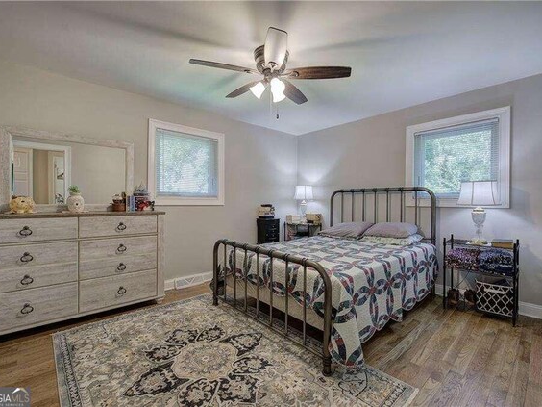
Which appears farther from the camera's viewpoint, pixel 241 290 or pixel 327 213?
pixel 327 213

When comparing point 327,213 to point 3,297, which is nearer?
point 3,297

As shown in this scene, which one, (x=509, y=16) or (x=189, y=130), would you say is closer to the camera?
(x=509, y=16)

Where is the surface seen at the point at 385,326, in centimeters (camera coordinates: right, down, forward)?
(108, 116, 238)

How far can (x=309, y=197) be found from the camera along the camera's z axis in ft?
15.4

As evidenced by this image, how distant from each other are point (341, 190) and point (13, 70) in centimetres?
414

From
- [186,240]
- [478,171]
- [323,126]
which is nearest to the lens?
[478,171]

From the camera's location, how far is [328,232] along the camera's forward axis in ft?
12.1

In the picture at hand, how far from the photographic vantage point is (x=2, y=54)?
2.43 meters

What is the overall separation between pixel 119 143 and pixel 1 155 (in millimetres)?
991

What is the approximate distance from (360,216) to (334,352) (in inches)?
105

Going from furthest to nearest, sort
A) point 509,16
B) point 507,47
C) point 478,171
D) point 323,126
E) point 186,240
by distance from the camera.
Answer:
point 323,126 > point 186,240 > point 478,171 > point 507,47 > point 509,16

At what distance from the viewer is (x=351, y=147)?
4.20 meters

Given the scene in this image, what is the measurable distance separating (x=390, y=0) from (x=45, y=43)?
2.76 m

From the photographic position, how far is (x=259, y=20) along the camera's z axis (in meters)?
1.87

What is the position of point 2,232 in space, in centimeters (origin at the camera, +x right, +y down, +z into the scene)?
(-219, 24, 217)

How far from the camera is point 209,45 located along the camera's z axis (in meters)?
2.21

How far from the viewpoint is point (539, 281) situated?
2.51 metres

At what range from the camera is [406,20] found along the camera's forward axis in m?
1.83

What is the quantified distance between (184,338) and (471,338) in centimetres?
244

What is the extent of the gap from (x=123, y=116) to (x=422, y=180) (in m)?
3.91

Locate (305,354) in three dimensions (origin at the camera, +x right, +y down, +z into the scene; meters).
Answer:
(0.26, 1.14, 1.93)

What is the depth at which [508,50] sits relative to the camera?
216 centimetres
